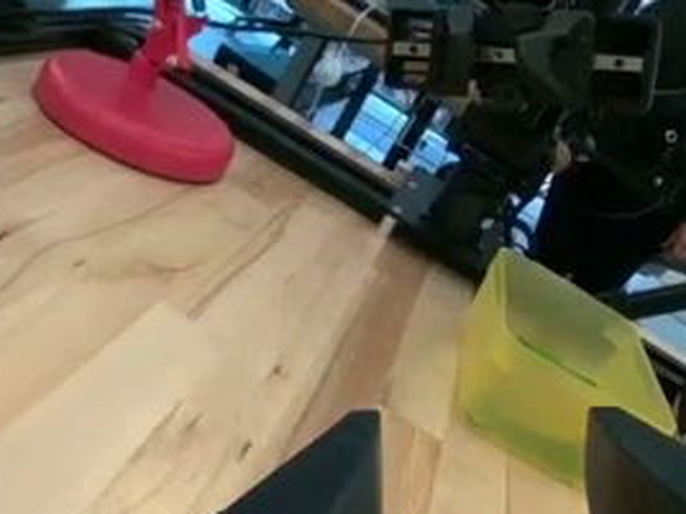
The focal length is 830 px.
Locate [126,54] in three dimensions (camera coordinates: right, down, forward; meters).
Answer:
(-0.192, -0.181, 0.776)

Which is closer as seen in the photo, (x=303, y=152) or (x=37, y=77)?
(x=37, y=77)

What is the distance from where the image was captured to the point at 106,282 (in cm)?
44.9

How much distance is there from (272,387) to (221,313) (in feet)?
0.21

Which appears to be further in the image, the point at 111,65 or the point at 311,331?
the point at 111,65

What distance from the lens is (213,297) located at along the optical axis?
49.2 cm

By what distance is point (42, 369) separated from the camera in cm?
36.5

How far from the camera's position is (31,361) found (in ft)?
1.20

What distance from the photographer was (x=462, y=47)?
564mm

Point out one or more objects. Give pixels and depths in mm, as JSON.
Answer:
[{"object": "bin", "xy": [554, 366], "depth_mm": 479}]

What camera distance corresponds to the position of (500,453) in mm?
500

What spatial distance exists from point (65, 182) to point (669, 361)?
57.4 cm

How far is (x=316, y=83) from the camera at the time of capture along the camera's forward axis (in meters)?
2.19

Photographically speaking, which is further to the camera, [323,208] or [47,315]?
[323,208]

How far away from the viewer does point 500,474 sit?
47.8 centimetres

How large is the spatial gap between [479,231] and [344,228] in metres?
0.14

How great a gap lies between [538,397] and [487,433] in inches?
1.69

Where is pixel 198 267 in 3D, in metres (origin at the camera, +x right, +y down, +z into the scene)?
(-0.087, 0.007, 0.515)
